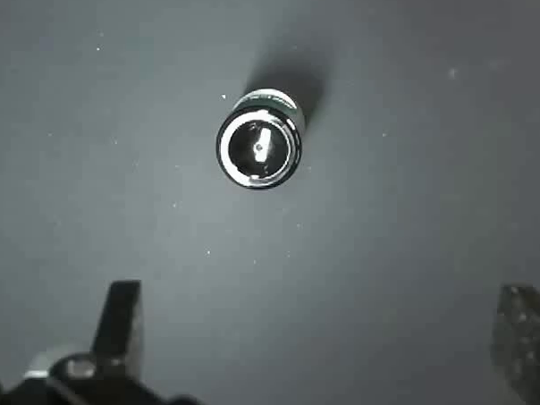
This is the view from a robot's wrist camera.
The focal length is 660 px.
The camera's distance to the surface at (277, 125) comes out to 19 inches.
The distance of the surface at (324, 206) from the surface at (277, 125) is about 6 inches.
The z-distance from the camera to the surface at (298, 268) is 25 inches.
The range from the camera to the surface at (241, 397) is 27 inches.
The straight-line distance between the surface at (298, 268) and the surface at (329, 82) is 7 inches.
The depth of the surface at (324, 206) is 24 inches.
